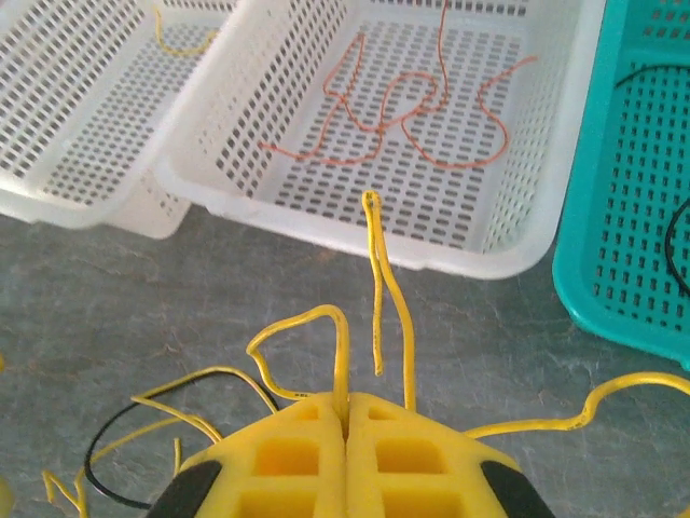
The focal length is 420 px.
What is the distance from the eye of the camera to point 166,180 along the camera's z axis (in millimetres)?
280

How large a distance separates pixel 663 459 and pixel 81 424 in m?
0.415

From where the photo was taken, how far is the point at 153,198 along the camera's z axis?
315 mm

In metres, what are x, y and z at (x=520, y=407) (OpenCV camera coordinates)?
(0.117, 0.104, 0.287)

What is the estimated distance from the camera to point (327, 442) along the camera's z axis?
70 millimetres

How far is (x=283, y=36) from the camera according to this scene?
14.59 inches

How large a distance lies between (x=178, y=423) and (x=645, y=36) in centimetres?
51.6

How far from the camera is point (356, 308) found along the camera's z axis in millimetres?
334

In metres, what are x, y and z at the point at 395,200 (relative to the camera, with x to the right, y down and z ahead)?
(0.039, -0.048, 0.364)

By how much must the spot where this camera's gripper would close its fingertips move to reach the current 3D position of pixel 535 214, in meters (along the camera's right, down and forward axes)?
(0.103, -0.058, 0.139)

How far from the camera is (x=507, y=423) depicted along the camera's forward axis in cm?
28.2

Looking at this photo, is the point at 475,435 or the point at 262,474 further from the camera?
the point at 475,435

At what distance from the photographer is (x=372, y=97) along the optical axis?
16.16 inches

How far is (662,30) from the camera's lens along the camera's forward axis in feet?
1.222

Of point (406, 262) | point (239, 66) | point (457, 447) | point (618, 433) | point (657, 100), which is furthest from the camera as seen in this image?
point (657, 100)

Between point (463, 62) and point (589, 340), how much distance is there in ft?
0.921

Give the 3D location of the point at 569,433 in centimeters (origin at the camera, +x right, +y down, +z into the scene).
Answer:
(14.5, 11.7, 27.6)

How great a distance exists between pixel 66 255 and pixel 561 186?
16.73 inches

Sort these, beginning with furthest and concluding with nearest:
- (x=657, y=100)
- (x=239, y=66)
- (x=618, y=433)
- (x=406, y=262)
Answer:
(x=657, y=100) → (x=239, y=66) → (x=618, y=433) → (x=406, y=262)

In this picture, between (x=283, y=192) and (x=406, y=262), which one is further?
(x=283, y=192)

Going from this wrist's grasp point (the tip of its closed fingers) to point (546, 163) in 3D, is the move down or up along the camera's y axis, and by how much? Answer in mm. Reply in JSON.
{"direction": "up", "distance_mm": 89}

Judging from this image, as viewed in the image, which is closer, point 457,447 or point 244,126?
point 457,447

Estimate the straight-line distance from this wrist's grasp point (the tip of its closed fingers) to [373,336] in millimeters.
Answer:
219

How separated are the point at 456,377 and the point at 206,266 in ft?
0.747

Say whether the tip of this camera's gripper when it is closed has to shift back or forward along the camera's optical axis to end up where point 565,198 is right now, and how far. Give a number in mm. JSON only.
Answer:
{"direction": "forward", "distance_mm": 138}

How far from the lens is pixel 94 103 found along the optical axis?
1.536 ft

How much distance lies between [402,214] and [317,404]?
0.943ft
